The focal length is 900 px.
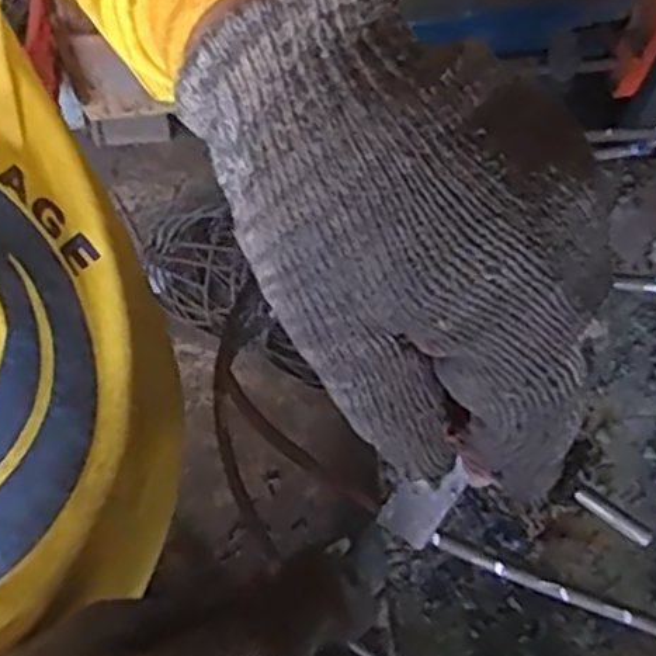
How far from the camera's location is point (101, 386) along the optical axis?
0.937 ft

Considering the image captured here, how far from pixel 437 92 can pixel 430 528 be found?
13.2 centimetres

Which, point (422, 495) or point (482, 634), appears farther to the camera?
point (482, 634)

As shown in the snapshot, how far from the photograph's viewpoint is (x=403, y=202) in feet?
0.71

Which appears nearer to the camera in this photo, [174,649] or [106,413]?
[174,649]

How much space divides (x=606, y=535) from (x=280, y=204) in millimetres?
210

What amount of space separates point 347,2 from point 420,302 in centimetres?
8.2

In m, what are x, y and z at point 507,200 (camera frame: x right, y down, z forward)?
(0.042, -0.030, 0.215)

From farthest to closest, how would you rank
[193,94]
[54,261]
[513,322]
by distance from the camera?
1. [54,261]
2. [193,94]
3. [513,322]

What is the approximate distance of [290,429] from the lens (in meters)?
1.30

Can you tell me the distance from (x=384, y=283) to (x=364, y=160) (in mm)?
30

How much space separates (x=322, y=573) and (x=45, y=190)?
0.14m

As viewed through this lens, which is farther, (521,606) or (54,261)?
(521,606)

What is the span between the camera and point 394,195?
216 millimetres

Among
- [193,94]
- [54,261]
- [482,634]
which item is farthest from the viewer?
[482,634]

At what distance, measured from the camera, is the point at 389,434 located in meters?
0.25

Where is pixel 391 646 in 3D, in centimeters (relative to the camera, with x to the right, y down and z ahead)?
(2.3, 11.6, 33.7)

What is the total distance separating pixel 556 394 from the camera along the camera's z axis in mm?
224

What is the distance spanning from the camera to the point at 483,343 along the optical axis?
217mm

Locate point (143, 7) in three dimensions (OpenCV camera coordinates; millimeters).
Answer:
(-54, -95, 261)

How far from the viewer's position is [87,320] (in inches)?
11.23

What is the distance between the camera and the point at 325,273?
0.23 m

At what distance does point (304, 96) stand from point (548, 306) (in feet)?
0.26
